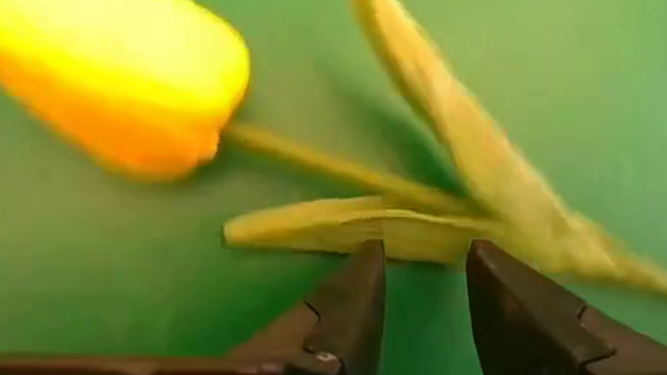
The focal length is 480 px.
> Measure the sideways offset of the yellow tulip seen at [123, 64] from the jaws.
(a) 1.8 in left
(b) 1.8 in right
a
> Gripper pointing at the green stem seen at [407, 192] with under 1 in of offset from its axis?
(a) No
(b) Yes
b
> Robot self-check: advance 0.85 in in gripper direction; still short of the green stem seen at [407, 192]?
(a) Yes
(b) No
b
